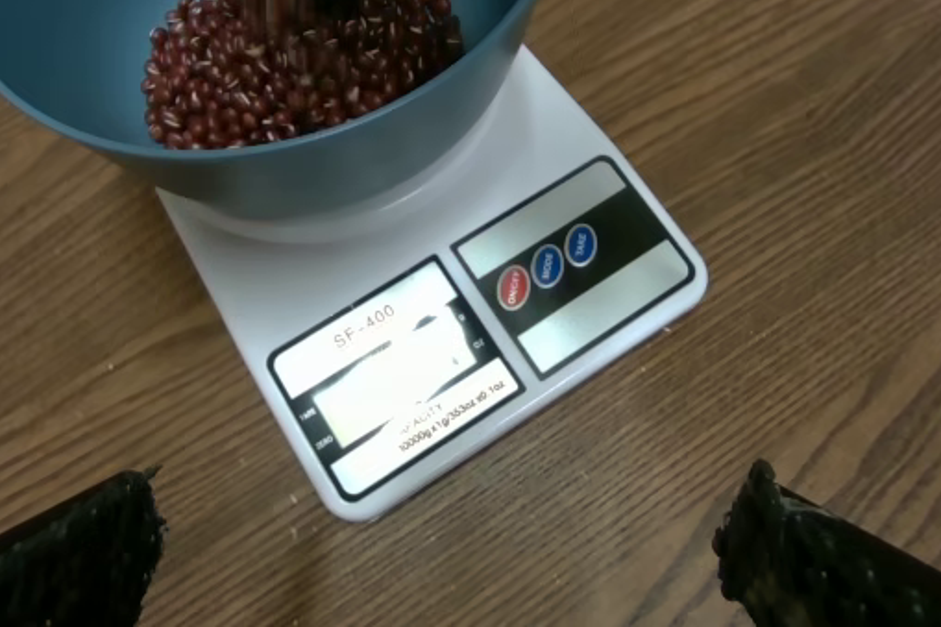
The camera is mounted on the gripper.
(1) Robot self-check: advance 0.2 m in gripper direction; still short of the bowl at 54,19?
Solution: no
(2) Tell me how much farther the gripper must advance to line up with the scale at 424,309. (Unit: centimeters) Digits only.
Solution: 11.1
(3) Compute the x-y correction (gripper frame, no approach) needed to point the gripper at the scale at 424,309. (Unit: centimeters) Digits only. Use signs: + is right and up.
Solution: -0.9, -2.2
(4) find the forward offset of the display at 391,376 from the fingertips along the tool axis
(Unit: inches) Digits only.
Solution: 3.8
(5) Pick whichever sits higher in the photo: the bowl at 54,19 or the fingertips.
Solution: the bowl at 54,19
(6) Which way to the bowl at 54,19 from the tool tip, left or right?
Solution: left
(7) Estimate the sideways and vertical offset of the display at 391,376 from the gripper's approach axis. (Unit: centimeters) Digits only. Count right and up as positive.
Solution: -2.0, -3.9
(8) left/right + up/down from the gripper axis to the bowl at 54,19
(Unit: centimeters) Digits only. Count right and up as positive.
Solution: -12.5, 6.8
